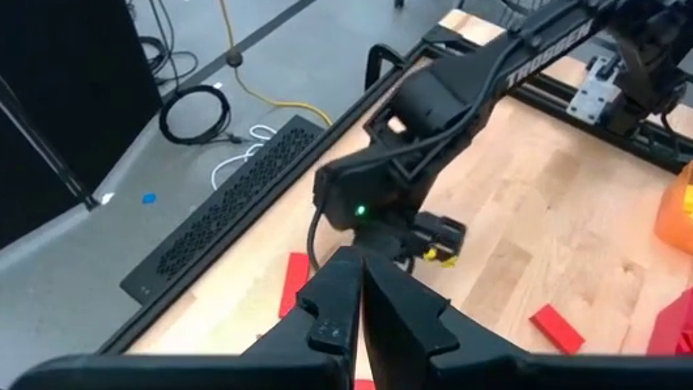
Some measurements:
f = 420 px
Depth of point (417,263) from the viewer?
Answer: 23.6 in
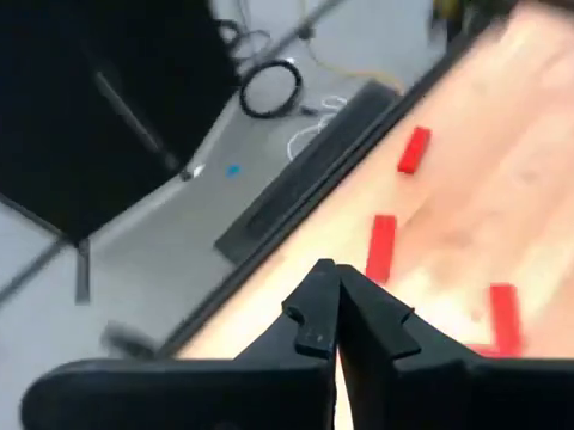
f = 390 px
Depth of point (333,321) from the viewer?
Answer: 2.8 in
